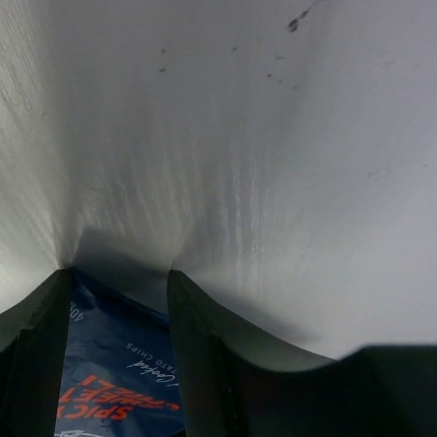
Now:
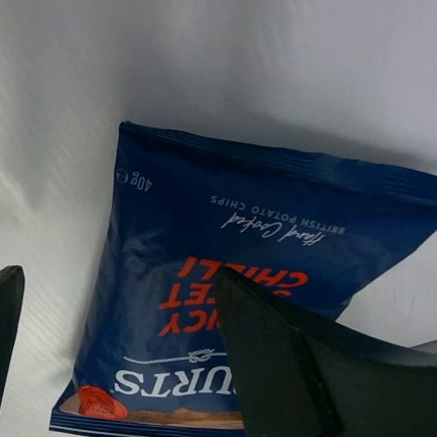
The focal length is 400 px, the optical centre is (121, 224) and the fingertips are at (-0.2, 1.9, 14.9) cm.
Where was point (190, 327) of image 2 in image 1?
[71, 415]
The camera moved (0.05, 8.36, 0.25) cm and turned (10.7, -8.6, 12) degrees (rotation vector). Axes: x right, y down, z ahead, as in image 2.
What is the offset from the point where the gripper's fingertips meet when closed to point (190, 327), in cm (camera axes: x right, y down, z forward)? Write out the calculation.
In image 1: (71, 415)
Lens distortion: small
Without the rotation = (71, 415) rotated by (-10.7, 8.6, -12) degrees = (183, 517)
Parallax in y = 517 - 327 = 190 px
Pixels from centre = 517 - 224 = 293 px
Depth = (focal length · move down - pixels from centre · move ahead) / parallax = (400 · 8.36 - 293 · 0.25) / 190 = (3344 - 73.25) / 190 = 3270.75 / 190 = 17.2 cm
Right of the camera = (x - centre x) · depth / focal length = (190 - 121) · 17.2 / 400 = 3.0 cm
Down from the camera = (y - centre y) · depth / focal length = (327 - 224) · 17.2 / 400 = 4.4 cm
From the fingertips = (right, down, depth) - fingertips = (3.0, 4.4, 17.2) - (-0.2, 1.9, 14.9) = (3.2, 2.5, 2.3) cm
Would closing now pinch that exact spot? no
